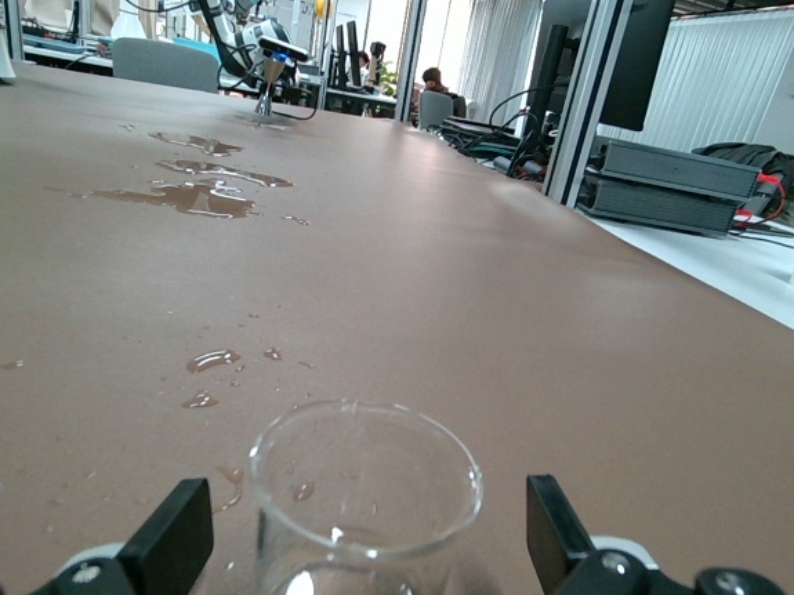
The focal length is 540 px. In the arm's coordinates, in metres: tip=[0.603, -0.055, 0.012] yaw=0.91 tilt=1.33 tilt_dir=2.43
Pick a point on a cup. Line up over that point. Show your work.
Cup: at (368, 489)
Where the gripper would land: (358, 545)
Offset right in the image: about 0.002 m
Offset up in the image: about 0.027 m
Image right, in the arm's axes = (cos(yaw), sin(yaw)) = (cos(0.91), sin(0.91)) = (0.614, 0.790)
Image up, in the arm's axes = (-sin(yaw), cos(yaw)) = (-0.790, 0.614)
Move = offset right * image right + offset up * image up = 0.002 * (0.614, 0.790) + 0.027 * (-0.790, 0.614) = (-0.020, 0.018) m
New position = tip + move = (0.603, -0.055) + (-0.020, 0.018) = (0.583, -0.037) m
Distance to move = sqrt((-0.020)^2 + 0.018^2) = 0.027 m
Lined up before moving (within 0.02 m)? 0.027 >= 0.02, so no
